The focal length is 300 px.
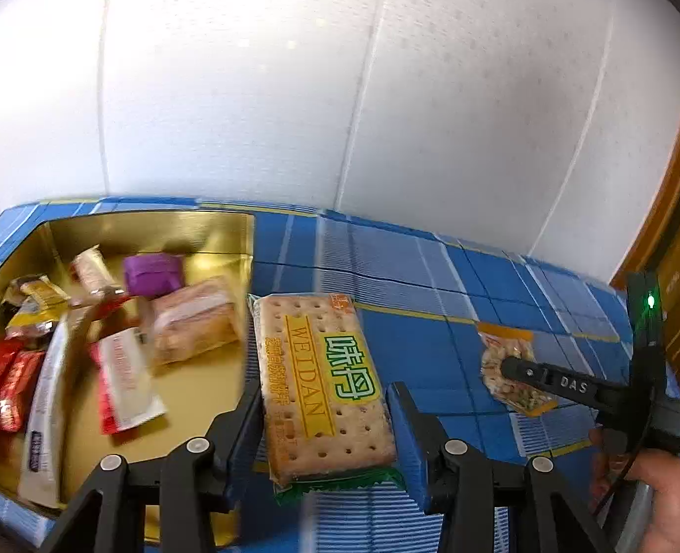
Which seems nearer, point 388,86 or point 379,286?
point 379,286

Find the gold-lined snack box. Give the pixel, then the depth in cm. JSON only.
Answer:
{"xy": [210, 230], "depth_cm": 30.1}

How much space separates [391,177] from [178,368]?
0.407 m

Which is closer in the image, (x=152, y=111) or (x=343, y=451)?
(x=343, y=451)

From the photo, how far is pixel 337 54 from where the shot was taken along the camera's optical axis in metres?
0.346

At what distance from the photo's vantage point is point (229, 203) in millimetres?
432

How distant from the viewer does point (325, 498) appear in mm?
139

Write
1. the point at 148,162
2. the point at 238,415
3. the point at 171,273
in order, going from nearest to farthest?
the point at 238,415 < the point at 171,273 < the point at 148,162

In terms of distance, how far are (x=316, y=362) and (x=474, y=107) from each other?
18.45 inches

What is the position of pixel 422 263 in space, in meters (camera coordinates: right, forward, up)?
(0.104, 0.375, 0.017)

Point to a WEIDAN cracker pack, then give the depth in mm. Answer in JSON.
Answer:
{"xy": [323, 383], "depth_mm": 108}

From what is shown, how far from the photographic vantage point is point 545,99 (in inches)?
14.54

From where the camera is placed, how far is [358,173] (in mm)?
461

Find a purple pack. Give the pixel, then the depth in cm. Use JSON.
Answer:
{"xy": [153, 272], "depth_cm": 23.8}

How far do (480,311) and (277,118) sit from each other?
37.9 centimetres

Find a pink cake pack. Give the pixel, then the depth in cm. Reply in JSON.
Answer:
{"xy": [195, 324], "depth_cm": 21.0}

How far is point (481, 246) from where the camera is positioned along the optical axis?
470mm

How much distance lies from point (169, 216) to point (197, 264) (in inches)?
2.78

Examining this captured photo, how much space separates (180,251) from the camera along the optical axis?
30.6 centimetres

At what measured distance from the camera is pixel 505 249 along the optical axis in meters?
0.490

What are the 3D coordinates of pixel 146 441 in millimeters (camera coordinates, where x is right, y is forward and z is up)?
(-123, 144, -103)
